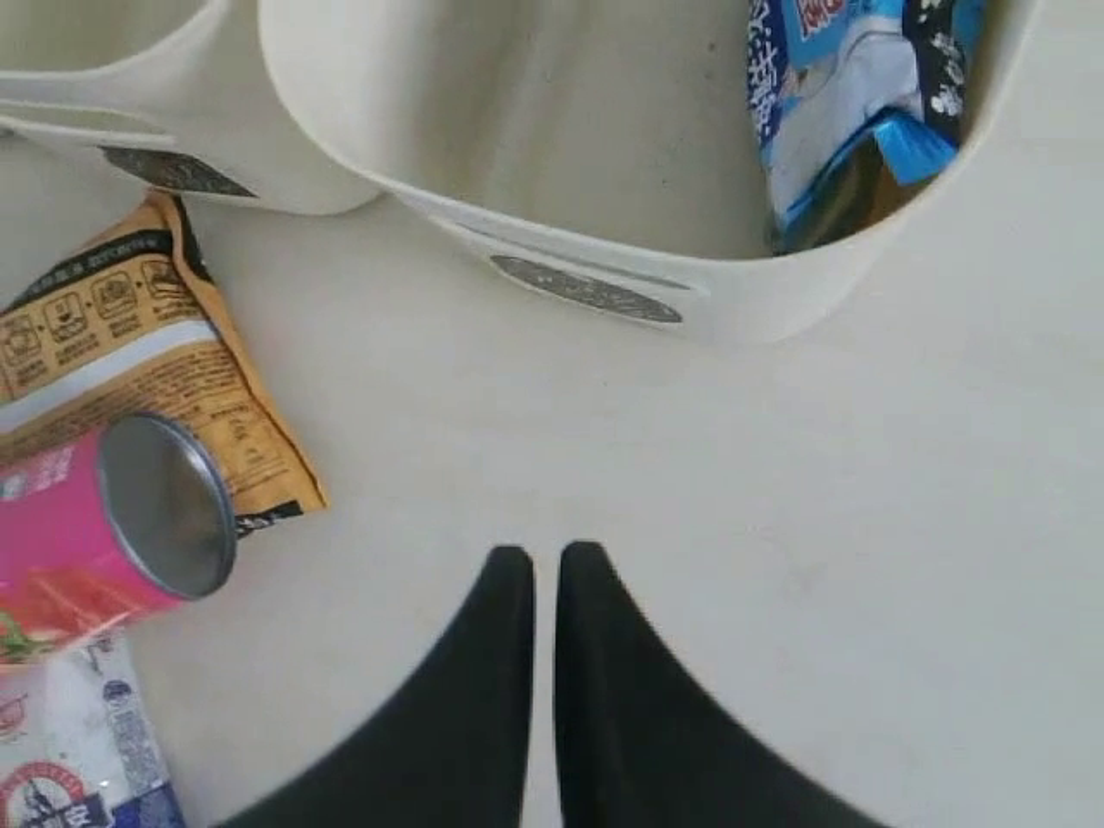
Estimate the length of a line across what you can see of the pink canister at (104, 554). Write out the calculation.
Actual size: about 6.0 cm
Edge pixels: (64, 447), (128, 619)
Apparent size = sqrt((128 - 64)^2 + (619 - 447)^2) = 184 px
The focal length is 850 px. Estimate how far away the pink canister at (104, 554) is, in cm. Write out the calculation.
Depth = focal length * actual size / apparent size = 850 * 6.0 / 184 = 27.7 cm
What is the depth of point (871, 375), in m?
0.32
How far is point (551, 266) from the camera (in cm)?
25.8
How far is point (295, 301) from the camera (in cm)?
37.7
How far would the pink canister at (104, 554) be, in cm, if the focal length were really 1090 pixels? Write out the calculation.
Depth = focal length * actual size / apparent size = 1090 * 6.0 / 184 = 35.5 cm
